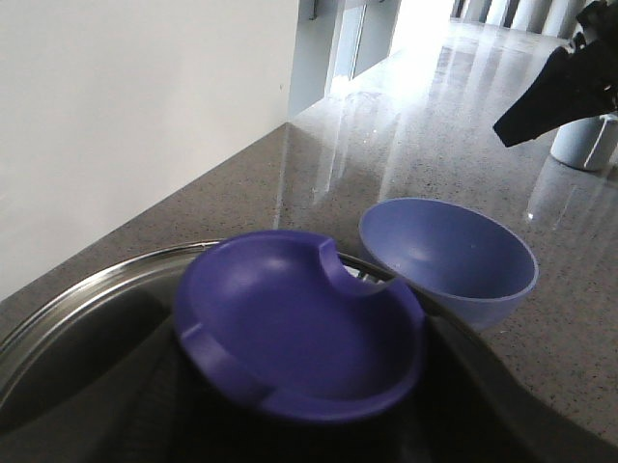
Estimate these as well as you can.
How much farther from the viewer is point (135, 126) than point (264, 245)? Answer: 30.8 centimetres
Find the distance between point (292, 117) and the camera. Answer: 78.9 centimetres
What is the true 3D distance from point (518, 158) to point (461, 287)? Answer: 41.4 centimetres
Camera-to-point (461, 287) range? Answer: 43.5 centimetres
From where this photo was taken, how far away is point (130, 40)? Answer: 39.9 centimetres
